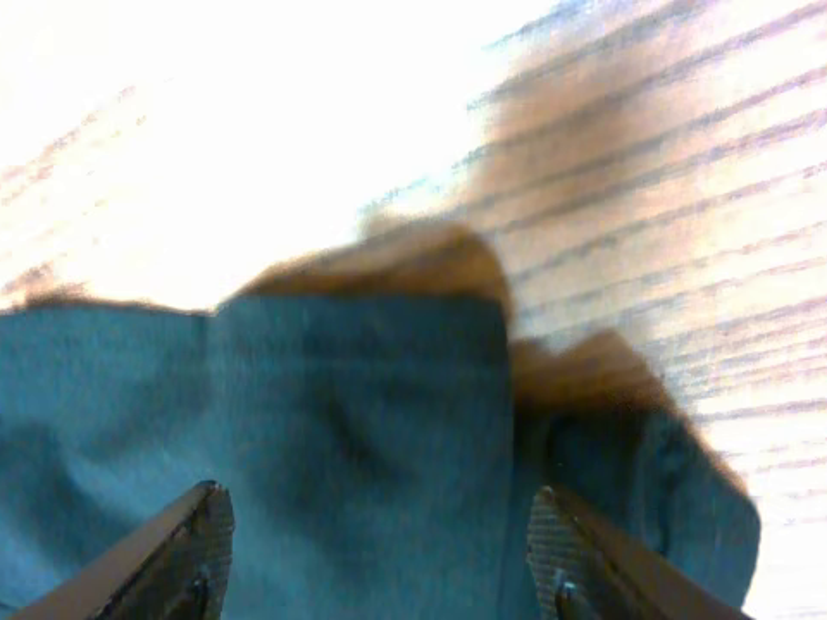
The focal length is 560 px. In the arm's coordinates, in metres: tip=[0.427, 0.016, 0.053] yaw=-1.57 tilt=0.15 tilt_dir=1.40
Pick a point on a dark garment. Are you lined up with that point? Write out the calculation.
Dark garment: pixel (324, 403)
Going straight down, the gripper lands at: (409, 371)
Gap right in the picture ≈ -0.021 m
Gap up in the picture ≈ -0.009 m
Picture right, in the arm's axes = (cos(yaw), sin(yaw)) = (cos(-1.57), sin(-1.57)) = (0.001, -1.000)
Picture up, in the arm's axes = (-sin(yaw), cos(yaw)) = (1.000, 0.001)
Move = gap right · picture right + gap up · picture up = -0.021 · (0.001, -1.000) + (-0.009) · (1.000, 0.001) = (-0.009, 0.021) m
Target = tip + move = (0.427, 0.016) + (-0.009, 0.021) = (0.418, 0.037) m
Distance to move = √((-0.009)² + 0.021²) = 0.023 m
Lined up (within 0.02 m)? 0.023 ≥ 0.02, so no
